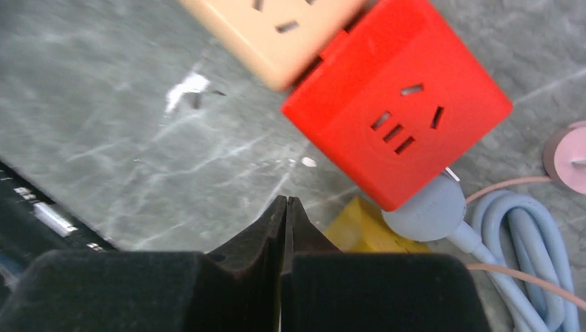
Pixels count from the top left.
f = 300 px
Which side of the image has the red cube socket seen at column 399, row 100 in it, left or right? right
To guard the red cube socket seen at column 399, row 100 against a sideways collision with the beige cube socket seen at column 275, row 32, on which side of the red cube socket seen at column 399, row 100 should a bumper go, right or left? left
